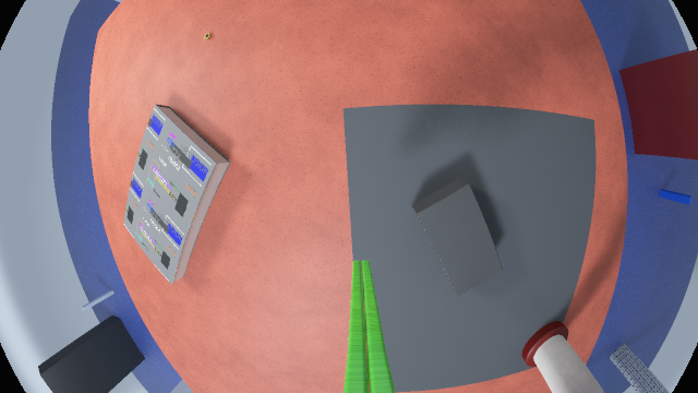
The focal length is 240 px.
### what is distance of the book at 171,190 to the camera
9.7 in or so.

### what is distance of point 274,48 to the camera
9.0 in or so.

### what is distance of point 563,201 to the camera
8.3 in or so.

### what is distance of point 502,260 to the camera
9.2 in or so.

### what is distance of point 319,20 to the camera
8.5 in or so.

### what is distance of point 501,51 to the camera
7.7 in or so.

